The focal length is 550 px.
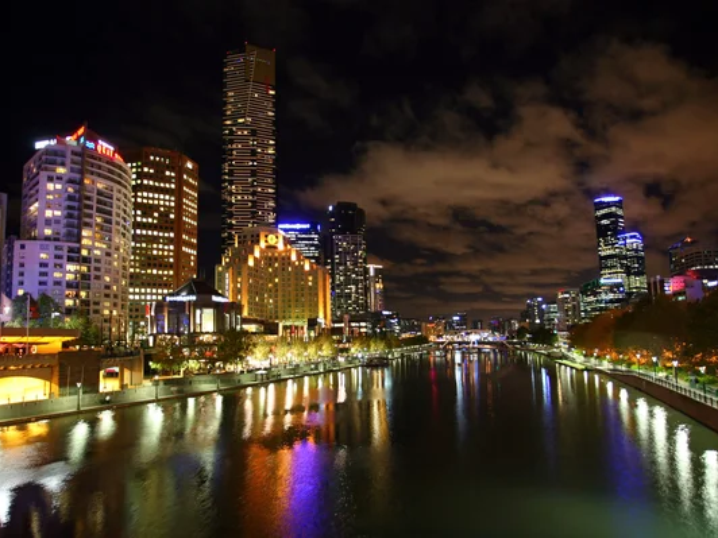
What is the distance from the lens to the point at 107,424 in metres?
53.0

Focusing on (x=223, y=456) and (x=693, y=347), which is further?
(x=693, y=347)

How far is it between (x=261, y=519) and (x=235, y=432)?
23623 mm

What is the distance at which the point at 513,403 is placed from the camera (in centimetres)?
7325

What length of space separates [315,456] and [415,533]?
16.4 meters

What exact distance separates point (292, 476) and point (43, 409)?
32626 mm

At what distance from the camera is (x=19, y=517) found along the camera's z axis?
91.1ft

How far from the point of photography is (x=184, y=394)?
245 feet

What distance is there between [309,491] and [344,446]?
1266cm

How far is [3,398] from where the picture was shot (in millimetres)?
59026

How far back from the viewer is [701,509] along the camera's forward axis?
28.9m

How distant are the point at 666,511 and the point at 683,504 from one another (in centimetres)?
170

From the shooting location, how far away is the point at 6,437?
149ft

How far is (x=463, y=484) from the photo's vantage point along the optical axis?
34.6 meters

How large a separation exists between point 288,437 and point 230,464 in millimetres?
10372

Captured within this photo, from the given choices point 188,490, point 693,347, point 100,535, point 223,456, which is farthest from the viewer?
point 693,347

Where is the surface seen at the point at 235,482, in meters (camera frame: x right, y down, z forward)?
(-7.71, 13.30, 34.26)

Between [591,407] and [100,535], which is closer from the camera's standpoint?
[100,535]

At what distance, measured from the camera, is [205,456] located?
135ft

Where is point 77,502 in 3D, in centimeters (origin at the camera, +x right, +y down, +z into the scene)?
(-1559, 1293, 3029)

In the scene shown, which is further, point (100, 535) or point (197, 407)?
point (197, 407)

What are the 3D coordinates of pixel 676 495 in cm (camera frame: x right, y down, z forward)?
(1785, 1274, 3124)

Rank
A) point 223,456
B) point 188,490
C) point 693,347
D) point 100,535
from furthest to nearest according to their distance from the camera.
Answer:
point 693,347 > point 223,456 > point 188,490 > point 100,535
